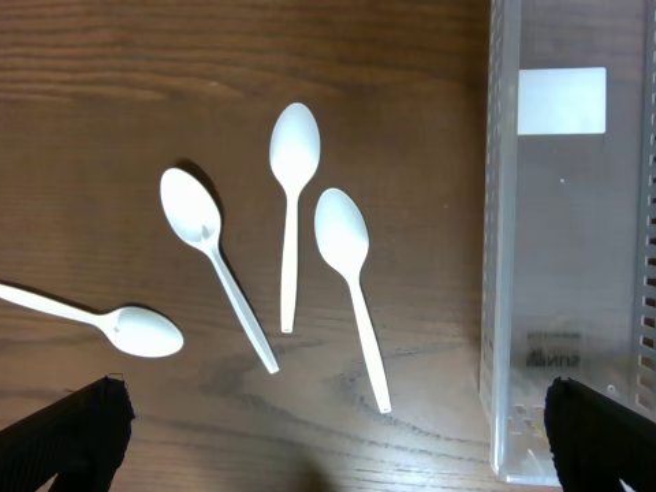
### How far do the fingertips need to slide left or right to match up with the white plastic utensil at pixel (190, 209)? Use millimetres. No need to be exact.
104 left

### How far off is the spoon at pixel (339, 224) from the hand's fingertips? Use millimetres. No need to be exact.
234

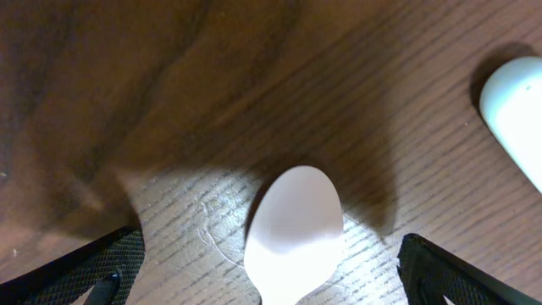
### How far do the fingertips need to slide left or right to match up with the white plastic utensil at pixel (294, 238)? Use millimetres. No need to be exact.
9 right

